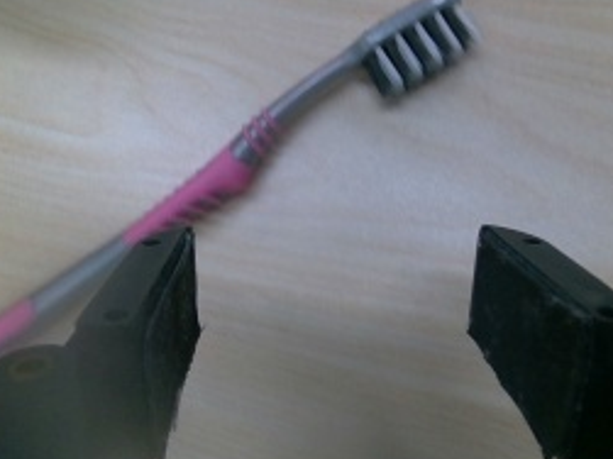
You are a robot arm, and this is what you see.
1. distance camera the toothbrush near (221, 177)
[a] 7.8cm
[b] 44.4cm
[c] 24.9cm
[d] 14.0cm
[d] 14.0cm
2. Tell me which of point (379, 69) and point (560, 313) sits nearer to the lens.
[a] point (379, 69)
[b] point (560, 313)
[b] point (560, 313)
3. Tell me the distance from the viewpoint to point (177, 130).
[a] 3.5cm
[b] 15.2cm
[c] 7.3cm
[b] 15.2cm
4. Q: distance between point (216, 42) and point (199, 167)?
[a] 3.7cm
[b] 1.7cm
[a] 3.7cm
